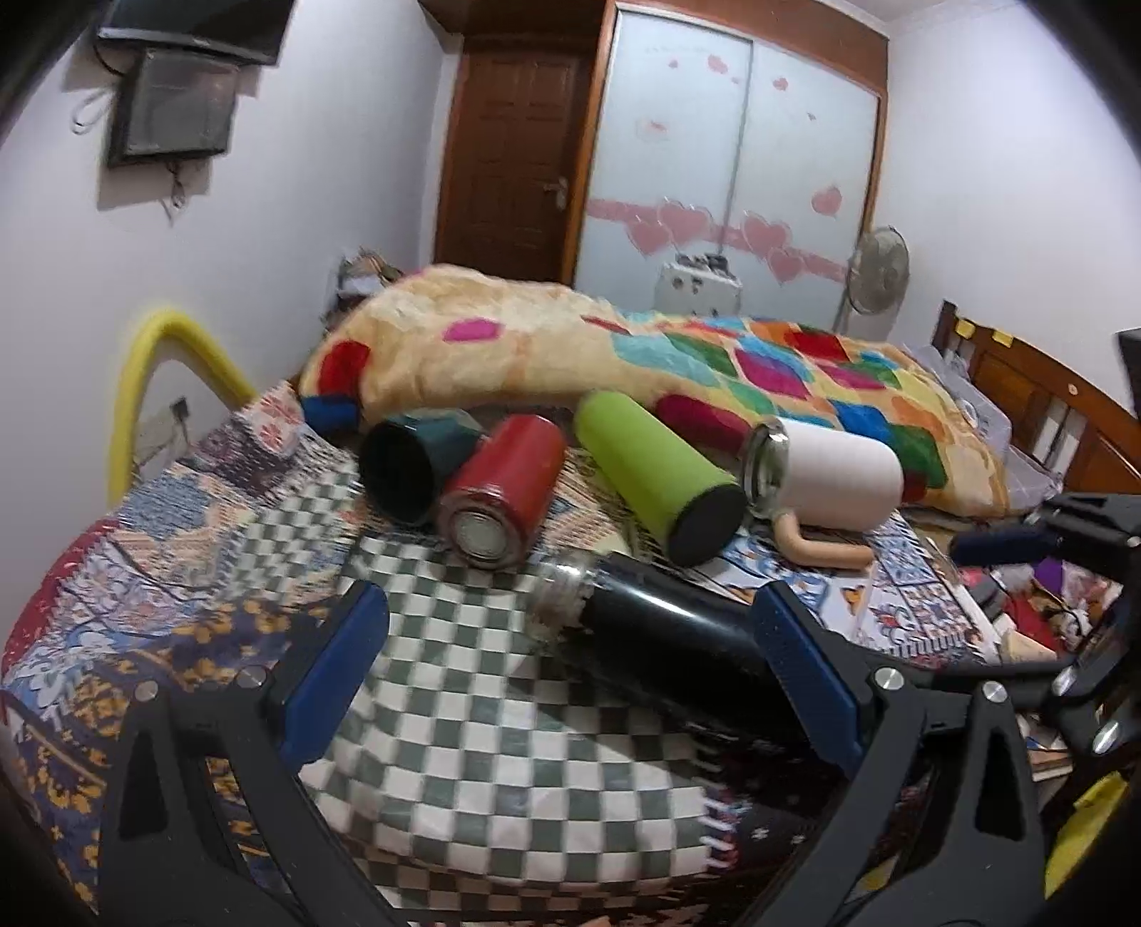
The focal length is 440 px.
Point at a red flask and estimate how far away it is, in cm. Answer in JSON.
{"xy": [493, 506], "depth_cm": 22.9}
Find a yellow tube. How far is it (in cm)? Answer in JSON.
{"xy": [223, 378], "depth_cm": 100.8}
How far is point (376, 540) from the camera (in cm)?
26.4
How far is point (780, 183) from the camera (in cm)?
169.1
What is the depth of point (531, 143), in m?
2.17
